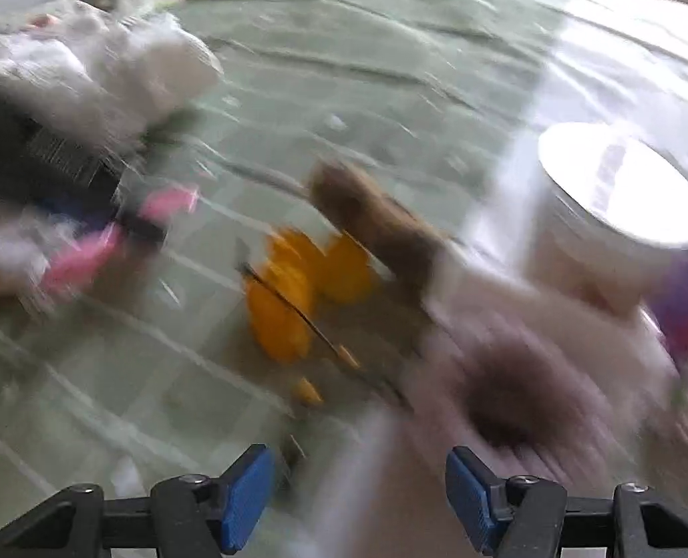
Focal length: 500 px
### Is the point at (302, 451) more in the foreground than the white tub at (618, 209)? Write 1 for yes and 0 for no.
0

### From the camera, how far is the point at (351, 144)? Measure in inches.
Maybe 14.1 in.

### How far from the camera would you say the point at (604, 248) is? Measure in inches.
I'd estimate 7.2 in.

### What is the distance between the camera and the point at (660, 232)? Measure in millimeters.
That's 172 mm.

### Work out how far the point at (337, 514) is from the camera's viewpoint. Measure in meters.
It's roughly 0.191 m from the lens.

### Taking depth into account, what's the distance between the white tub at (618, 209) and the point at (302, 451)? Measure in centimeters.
Just about 17.0 cm.

